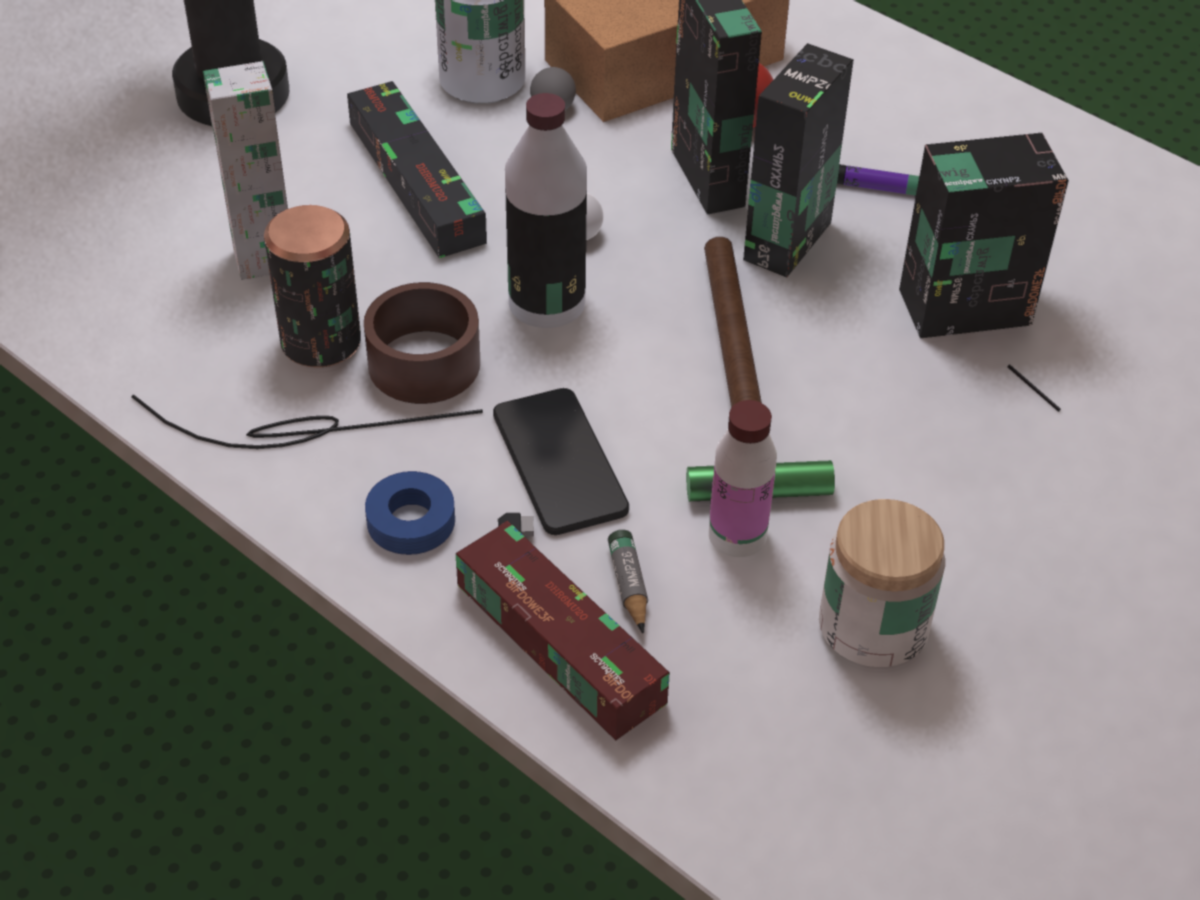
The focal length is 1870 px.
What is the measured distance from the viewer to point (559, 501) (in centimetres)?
140.9

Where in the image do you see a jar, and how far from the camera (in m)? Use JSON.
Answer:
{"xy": [882, 583], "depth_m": 1.249}

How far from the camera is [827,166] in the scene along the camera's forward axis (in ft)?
5.153

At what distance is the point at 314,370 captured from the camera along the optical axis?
4.959 ft

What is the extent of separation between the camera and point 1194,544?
140.0cm

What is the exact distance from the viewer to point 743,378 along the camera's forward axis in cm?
147.7

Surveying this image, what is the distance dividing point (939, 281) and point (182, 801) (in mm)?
1049

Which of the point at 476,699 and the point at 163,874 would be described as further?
the point at 163,874

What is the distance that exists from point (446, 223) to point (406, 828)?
2.468ft

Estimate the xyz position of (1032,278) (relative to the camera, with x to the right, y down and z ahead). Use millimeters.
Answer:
(352, -139, 1519)

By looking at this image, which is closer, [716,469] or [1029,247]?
[716,469]

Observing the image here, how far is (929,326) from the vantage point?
1538 mm

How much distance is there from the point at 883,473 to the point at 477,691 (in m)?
0.369

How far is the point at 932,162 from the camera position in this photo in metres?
1.462

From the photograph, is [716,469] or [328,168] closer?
[716,469]

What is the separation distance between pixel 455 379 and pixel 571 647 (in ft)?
0.967

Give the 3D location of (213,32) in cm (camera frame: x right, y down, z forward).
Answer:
(-34.6, -37.3, 167.0)

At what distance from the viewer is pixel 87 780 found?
206.2cm
